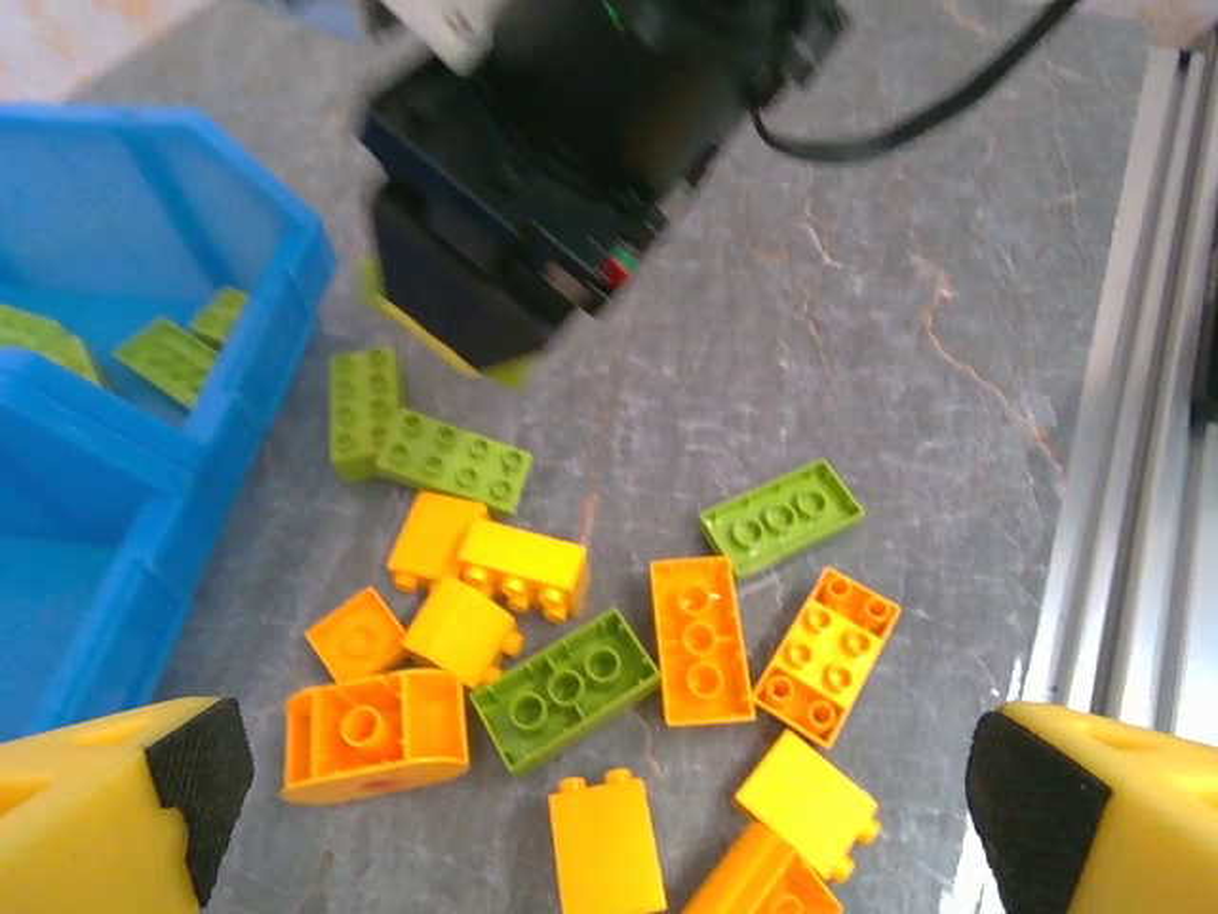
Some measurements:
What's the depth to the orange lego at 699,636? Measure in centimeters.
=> Approximately 28.8 centimeters
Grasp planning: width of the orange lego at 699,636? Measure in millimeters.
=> Approximately 32 millimeters
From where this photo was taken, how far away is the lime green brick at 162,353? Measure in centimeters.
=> Approximately 38.1 centimeters
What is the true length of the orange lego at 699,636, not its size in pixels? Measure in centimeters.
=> Approximately 6.3 centimeters
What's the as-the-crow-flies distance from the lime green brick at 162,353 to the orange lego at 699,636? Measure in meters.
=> Approximately 0.304 meters
